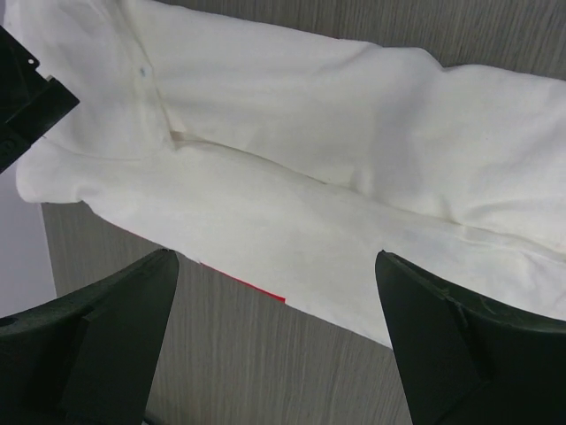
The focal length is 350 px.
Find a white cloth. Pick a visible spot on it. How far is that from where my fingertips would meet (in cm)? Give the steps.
Where the fingertips would meet: pixel (276, 257), depth ≈ 14.9 cm
White cloth: pixel (276, 154), depth ≈ 30.3 cm
Forward = object depth − fingertip depth = 30.3 − 14.9 = 15.4 cm
Right of the fingertips ≈ -0.3 cm
Down from the fingertips ≈ -7.0 cm
Straight-line distance = √(forward² + right² + down²) = √(15.4² + (-0.3)² + (-7.0)²) = 16.9 cm
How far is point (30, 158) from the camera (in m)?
0.434
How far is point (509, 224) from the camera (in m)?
0.231
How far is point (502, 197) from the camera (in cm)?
22.8
